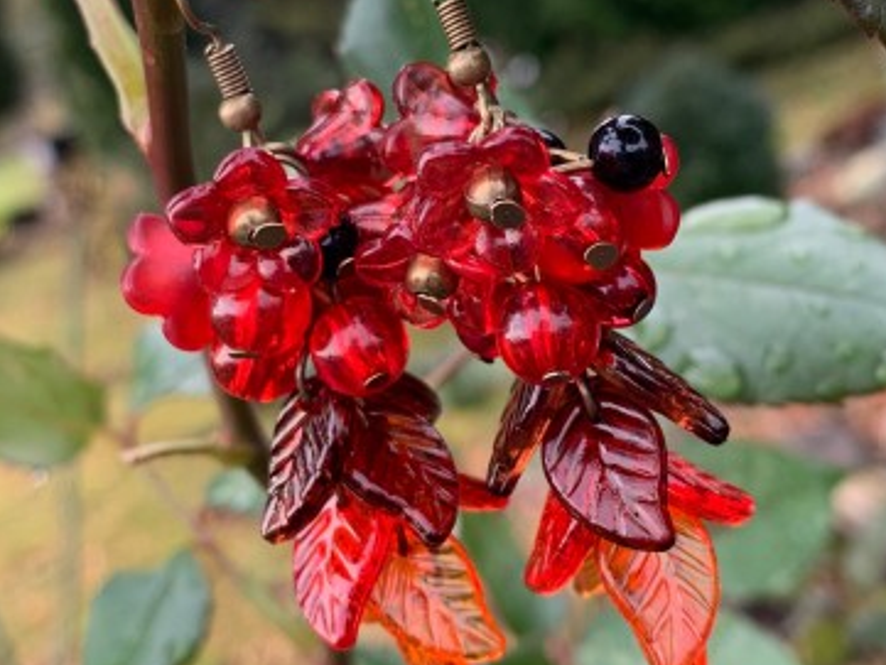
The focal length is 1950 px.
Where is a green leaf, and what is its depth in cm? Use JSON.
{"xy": [801, 305], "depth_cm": 20.2}
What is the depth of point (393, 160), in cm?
14.4
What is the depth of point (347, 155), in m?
0.147
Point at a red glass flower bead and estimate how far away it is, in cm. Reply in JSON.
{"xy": [251, 204], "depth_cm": 13.7}
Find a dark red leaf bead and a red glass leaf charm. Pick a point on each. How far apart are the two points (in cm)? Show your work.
Dark red leaf bead: at (612, 469), depth ≈ 13.8 cm
Red glass leaf charm: at (668, 604), depth ≈ 14.3 cm
Difference in the image plane ≈ 1.1 cm
Depth difference = 14.3 − 13.8 = 0.5 cm
Straight-line distance = √(difference in the image plane² + depth difference²) = √(1.1² + 0.5²) = 1.2 cm
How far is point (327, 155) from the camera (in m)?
0.147
